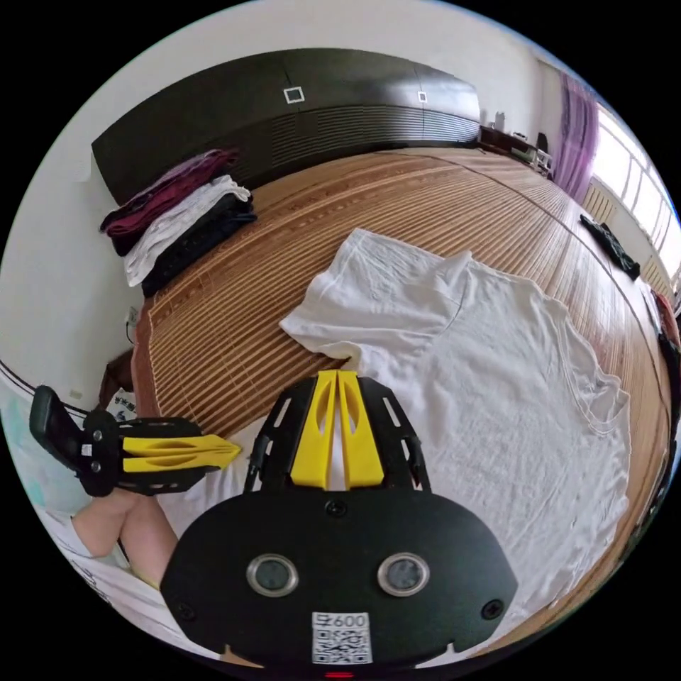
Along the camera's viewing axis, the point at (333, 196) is 34.3cm out.
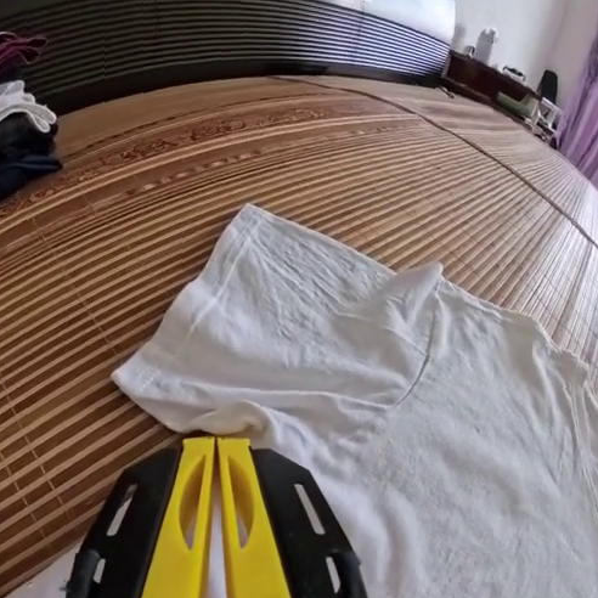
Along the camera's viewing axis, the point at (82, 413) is 15.1cm out.
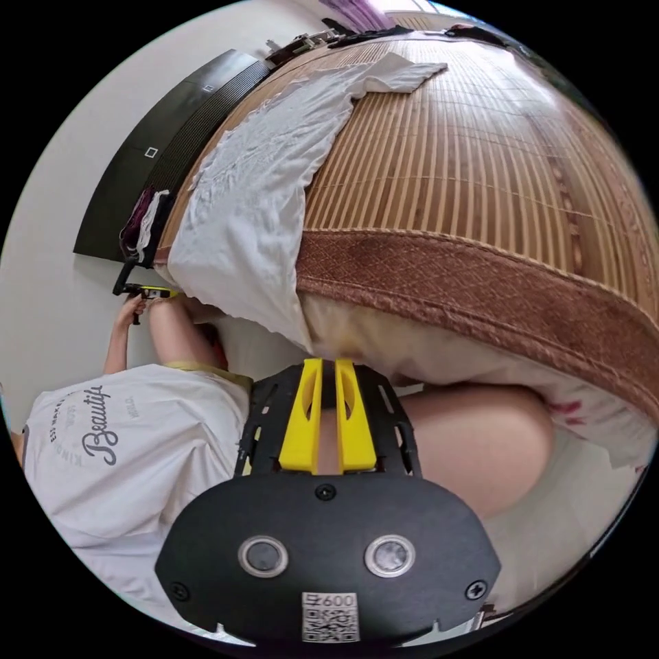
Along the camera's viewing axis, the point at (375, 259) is 13.1cm out.
